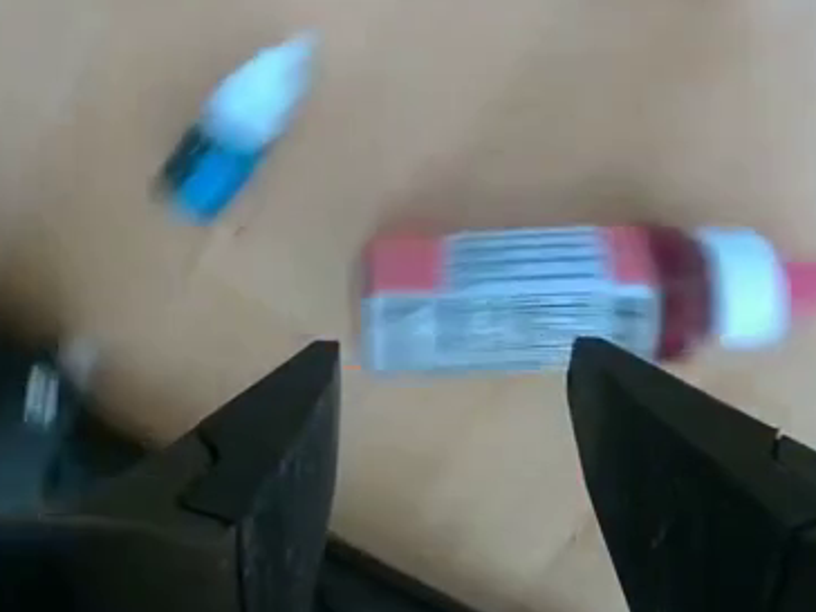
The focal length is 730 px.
The displacement from the fingertips to the small blue bottle seen at 232,133 in the end-effector frame is four centimetres left, two centimetres up and eight centimetres forward.
Measured from the fingertips, the red food coloring bottle seen at 516,299 is seven centimetres away.
